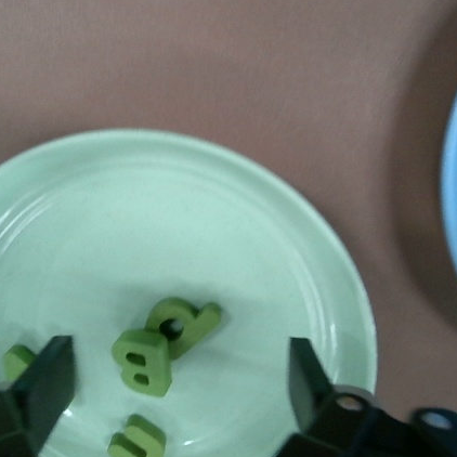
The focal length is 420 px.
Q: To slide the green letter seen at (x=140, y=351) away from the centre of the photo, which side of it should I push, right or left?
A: Right.
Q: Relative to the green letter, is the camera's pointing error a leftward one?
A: No.
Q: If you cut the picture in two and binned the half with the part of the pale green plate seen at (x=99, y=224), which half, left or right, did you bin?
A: Left.
